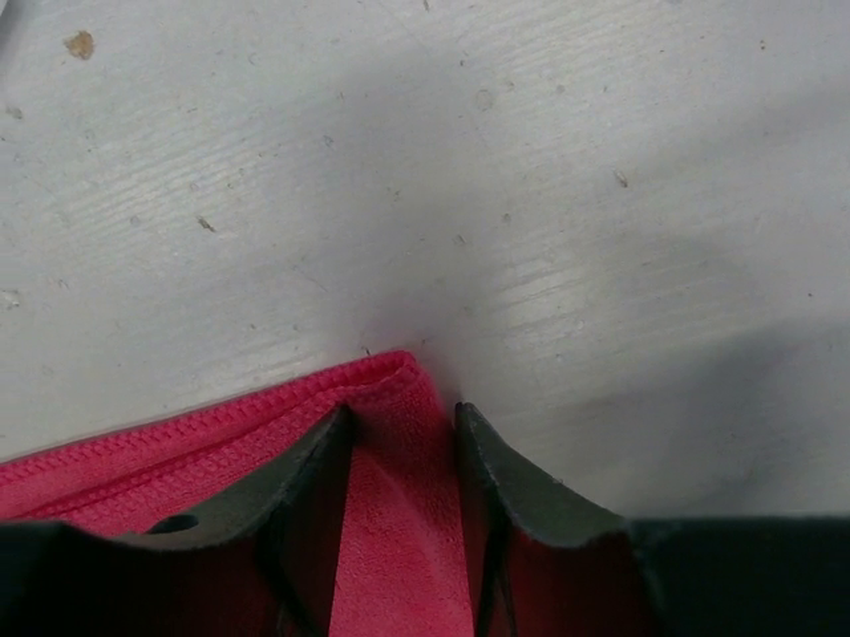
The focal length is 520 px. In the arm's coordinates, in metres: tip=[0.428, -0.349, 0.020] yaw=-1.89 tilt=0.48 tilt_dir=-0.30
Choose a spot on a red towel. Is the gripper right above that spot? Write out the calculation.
Red towel: pixel (110, 485)
Going straight down, the gripper lands at: (405, 408)
Offset right in the picture ≈ -0.089 m
Offset up in the picture ≈ -0.026 m
Picture right, in the arm's axes = (cos(yaw), sin(yaw)) = (cos(-1.89), sin(-1.89)) = (-0.314, -0.949)
Picture up, in the arm's axes = (-sin(yaw), cos(yaw)) = (0.949, -0.314)
Move = offset right × picture right + offset up × picture up = -0.089 × (-0.314, -0.949) + (-0.026) × (0.949, -0.314) = (0.003, 0.093) m
New position = tip + move = (0.428, -0.349) + (0.003, 0.093) = (0.431, -0.256) m
Length of the move = √(0.003² + 0.093²) = 0.093 m
Lined up (within 0.02 m)? 0.093 ≥ 0.02, so no
